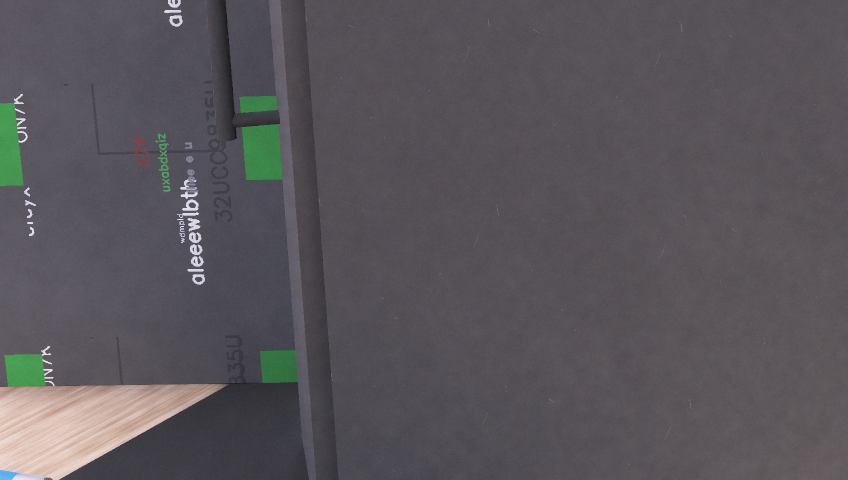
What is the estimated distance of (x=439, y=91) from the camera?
1.21m

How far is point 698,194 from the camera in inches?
46.29

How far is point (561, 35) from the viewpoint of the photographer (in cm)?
117.4

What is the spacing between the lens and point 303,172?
4.095ft

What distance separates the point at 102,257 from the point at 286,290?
11.7cm

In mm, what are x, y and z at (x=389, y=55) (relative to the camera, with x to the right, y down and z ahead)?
(-17, -90, 1208)

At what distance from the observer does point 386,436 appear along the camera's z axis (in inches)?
50.18

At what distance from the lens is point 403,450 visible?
1.27 metres

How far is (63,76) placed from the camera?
4.968ft

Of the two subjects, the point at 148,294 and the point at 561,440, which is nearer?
the point at 561,440

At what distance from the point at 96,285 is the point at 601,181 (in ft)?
1.54

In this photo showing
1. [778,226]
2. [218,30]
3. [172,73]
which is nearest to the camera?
[778,226]

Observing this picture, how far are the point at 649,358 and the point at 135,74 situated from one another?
44.3 centimetres

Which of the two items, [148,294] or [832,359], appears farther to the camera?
[148,294]

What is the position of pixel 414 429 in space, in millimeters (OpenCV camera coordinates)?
(-5, 97, 1268)

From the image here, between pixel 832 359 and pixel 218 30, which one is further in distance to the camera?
pixel 218 30

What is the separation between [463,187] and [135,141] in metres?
0.37

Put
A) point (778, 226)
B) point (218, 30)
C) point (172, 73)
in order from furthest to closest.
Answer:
point (172, 73) > point (218, 30) > point (778, 226)

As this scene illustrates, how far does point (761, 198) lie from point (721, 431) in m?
0.12

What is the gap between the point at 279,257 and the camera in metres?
1.54

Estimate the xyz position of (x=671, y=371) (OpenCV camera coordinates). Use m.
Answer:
(0.121, 0.064, 1.209)

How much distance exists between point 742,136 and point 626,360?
0.13m

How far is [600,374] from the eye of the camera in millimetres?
1222
